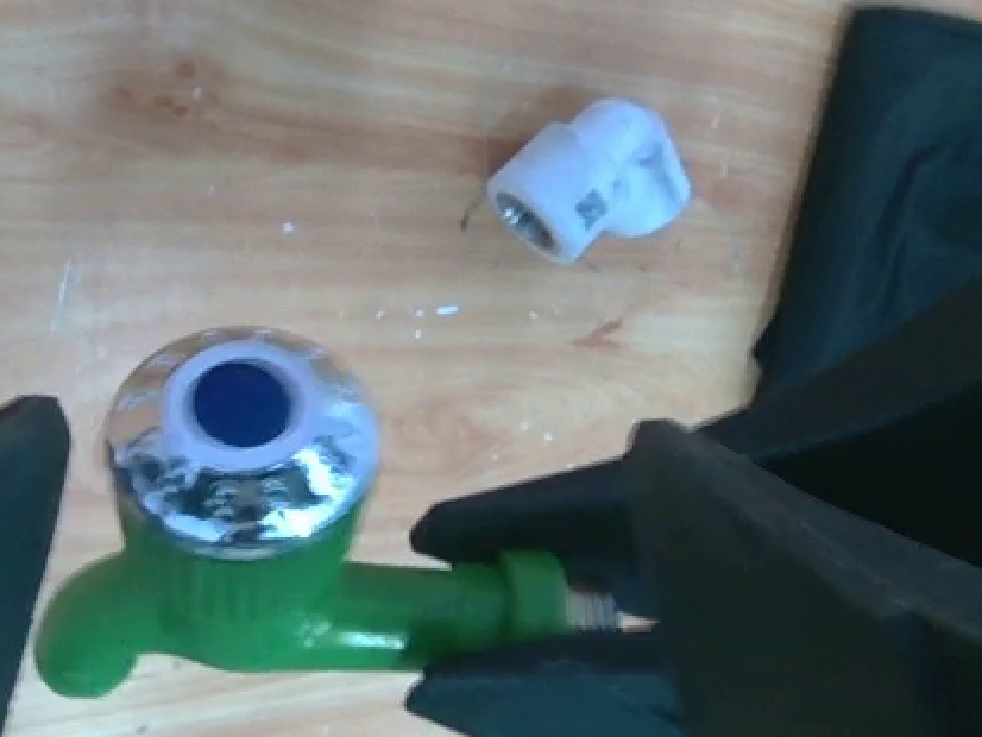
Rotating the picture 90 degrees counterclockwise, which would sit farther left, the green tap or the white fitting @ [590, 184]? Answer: The white fitting.
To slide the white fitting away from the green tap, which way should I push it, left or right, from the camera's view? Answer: Right.
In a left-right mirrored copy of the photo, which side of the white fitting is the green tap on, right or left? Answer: Right.
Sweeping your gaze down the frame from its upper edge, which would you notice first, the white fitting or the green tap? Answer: The white fitting.
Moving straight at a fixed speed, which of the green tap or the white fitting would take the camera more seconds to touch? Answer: The white fitting.
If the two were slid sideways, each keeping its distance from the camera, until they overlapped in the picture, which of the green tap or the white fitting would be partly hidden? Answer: The white fitting.
